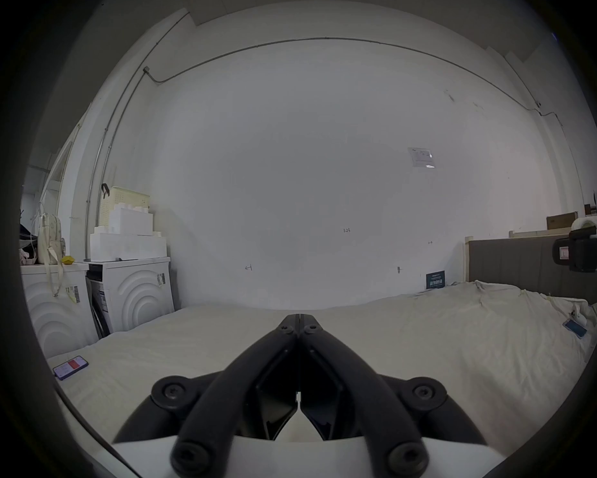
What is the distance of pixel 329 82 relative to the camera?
116.7 centimetres

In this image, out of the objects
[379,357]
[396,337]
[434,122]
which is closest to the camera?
[379,357]

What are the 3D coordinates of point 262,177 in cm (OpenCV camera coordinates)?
(-24.1, -41.6, 117.6)

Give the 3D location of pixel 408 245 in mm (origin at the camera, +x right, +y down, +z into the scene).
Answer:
(735, 45, 1078)

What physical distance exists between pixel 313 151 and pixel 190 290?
1.347 metres

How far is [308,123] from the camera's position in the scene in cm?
116.4

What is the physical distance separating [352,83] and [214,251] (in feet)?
5.806

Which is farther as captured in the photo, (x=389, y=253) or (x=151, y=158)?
(x=151, y=158)

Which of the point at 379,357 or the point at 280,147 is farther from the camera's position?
the point at 280,147

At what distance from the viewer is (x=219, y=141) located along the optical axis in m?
1.223

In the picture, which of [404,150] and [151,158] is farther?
[151,158]

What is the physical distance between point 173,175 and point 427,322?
195.6 cm

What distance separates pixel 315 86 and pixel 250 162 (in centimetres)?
87.7

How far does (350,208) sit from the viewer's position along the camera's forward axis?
1119 millimetres

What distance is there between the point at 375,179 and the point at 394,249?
1.575 feet

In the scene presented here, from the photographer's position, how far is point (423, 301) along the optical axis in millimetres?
827

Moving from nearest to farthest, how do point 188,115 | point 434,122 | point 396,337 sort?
point 396,337
point 434,122
point 188,115

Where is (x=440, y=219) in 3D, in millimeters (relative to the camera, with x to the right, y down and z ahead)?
(1033, -136, 1058)

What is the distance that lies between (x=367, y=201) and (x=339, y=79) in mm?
1150

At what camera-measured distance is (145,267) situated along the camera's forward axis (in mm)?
858

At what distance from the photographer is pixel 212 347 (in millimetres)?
566

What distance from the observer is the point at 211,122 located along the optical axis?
124.3 centimetres

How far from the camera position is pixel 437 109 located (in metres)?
1.070
